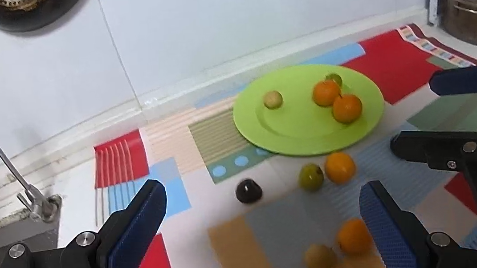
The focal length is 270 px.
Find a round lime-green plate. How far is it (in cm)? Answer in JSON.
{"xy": [301, 127], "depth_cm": 37.0}
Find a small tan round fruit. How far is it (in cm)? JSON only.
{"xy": [319, 258], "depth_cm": 20.1}
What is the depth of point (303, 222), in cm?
25.6
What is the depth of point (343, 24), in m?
0.522
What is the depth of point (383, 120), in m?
0.357
